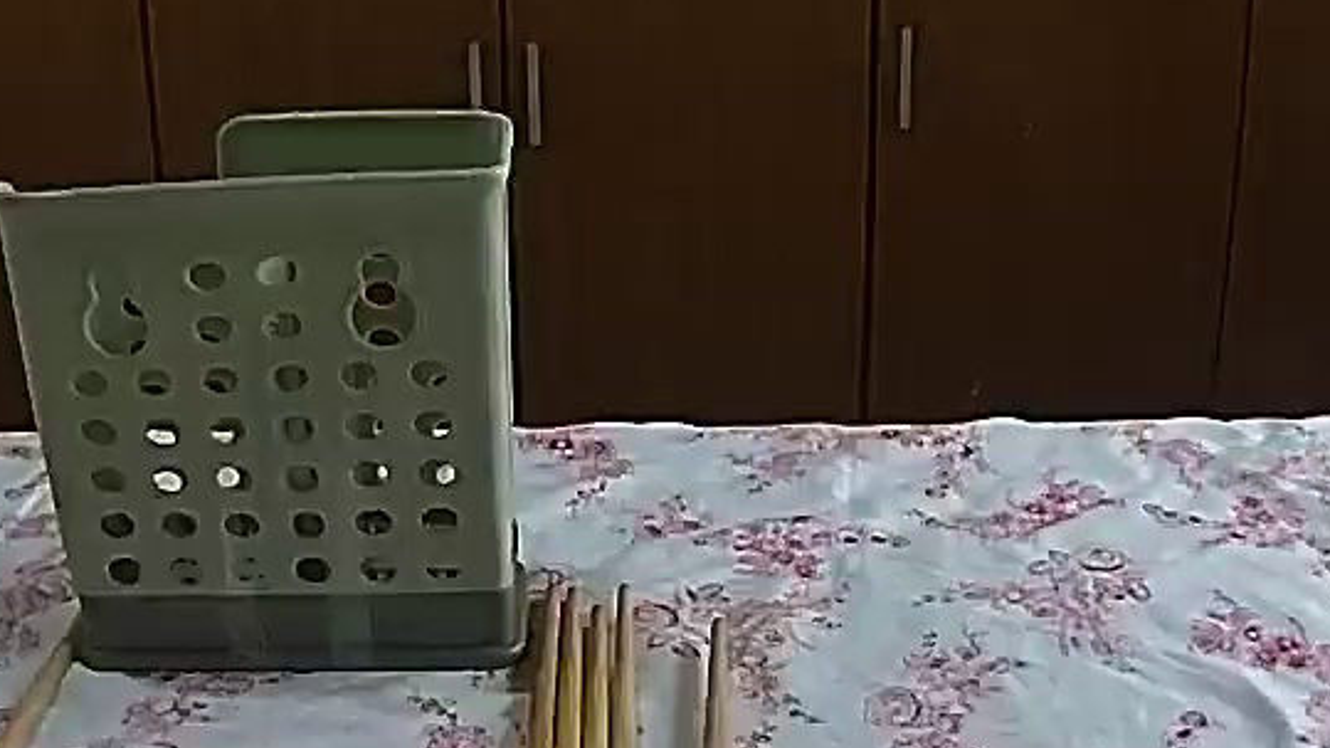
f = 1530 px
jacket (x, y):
no jacket in view
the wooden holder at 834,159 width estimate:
not visible
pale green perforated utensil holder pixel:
260,408
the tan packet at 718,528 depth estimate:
not in this picture
